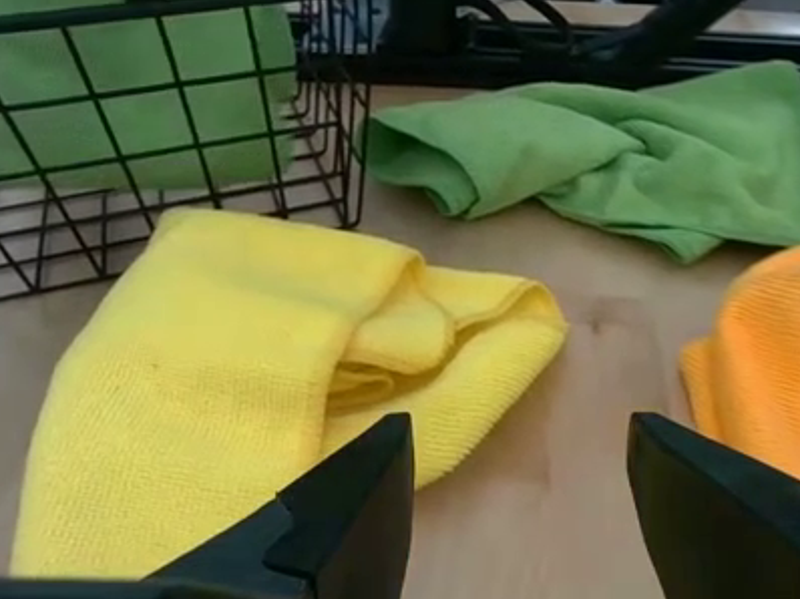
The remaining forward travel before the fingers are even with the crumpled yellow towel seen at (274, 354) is 10.0 cm.
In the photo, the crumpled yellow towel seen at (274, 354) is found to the left of the gripper.
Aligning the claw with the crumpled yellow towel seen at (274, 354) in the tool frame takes 7.0 cm to the left and 2.1 cm down.
